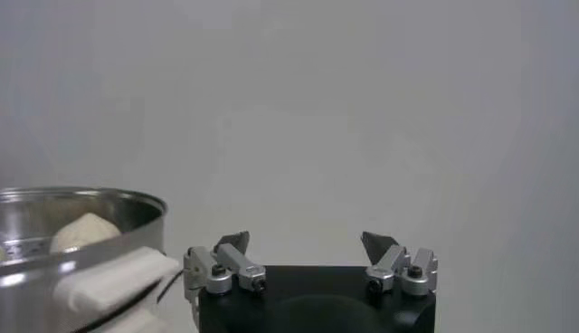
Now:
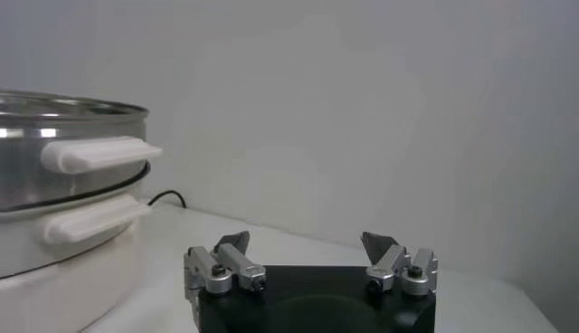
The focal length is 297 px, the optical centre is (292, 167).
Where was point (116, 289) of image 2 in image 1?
out of view
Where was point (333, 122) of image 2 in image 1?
[355, 195]
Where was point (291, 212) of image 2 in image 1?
hidden
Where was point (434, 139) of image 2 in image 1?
[467, 212]
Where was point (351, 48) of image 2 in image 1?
[369, 120]
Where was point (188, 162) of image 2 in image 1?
[209, 235]
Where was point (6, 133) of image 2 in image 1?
[18, 280]
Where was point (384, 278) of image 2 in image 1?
on the gripper
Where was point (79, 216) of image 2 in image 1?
out of view
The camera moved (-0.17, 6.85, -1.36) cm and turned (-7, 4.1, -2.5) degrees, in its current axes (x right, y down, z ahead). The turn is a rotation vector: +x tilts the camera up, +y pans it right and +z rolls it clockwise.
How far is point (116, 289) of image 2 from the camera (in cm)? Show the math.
In image 1: out of view, so can't triangulate
Depth ≈ 32.5 cm
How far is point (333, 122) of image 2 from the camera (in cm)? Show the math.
In image 1: (355, 195)
Lens distortion: small
Corrected for the turn = (355, 195) rotated by (7, -4.1, 2.5) degrees = (332, 161)
Disparity in y = 161 - 122 = 39 px
Pixels from centre = 161 - 167 = -6 px
Depth = (focal length * move down - pixels from centre * move ahead) / disparity = (297 * 6.85 - (-6) * (-1.36)) / 39 = (2034.45 - 8.16) / 39 = 2026.29 / 39 = 52.0 cm
